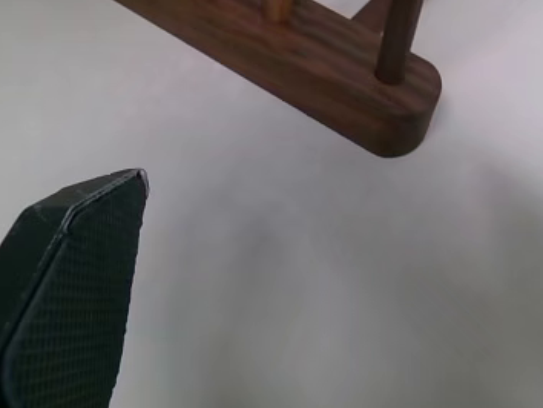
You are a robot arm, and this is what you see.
Query: Quick one: depth of the spot at pixel (x=189, y=105), in centimetres? Format: JSON
Result: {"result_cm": 17.5}
Query: Is the spot at pixel (x=341, y=276) or is the spot at pixel (x=511, y=100) the farther one from the camera? Format: JSON
Result: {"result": "spot at pixel (x=511, y=100)"}
Query: Of the spot at pixel (x=74, y=238) and the spot at pixel (x=465, y=336), which one is farther from the camera? Format: JSON
Result: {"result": "spot at pixel (x=465, y=336)"}
